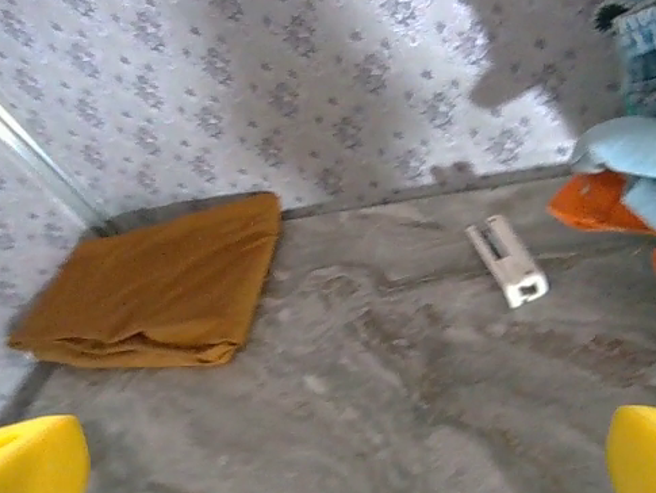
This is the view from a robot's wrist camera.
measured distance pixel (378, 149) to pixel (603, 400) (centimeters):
37.3
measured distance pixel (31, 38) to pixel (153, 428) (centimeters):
49.8
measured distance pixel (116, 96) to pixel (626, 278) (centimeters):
63.1
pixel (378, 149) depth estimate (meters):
0.643
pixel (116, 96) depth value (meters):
0.694
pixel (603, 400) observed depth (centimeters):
39.5
